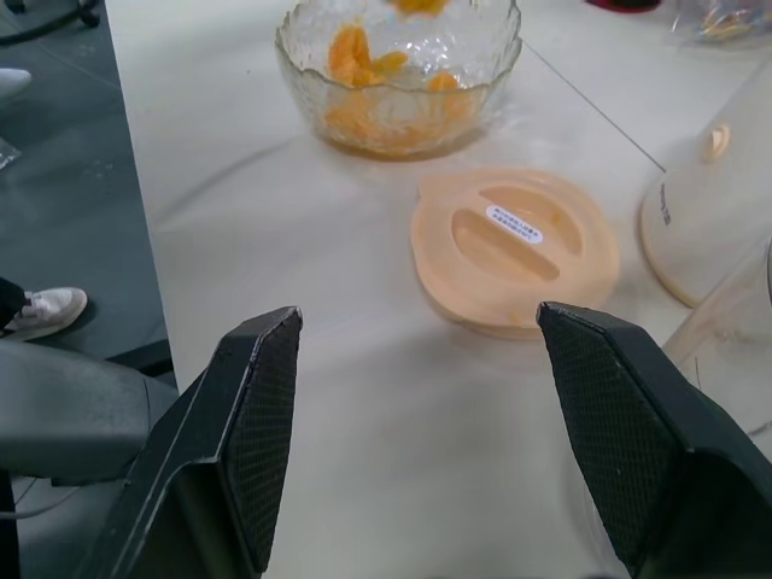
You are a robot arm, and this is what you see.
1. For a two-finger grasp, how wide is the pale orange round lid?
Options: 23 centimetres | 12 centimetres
12 centimetres
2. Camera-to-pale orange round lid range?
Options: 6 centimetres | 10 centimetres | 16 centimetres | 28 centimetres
28 centimetres
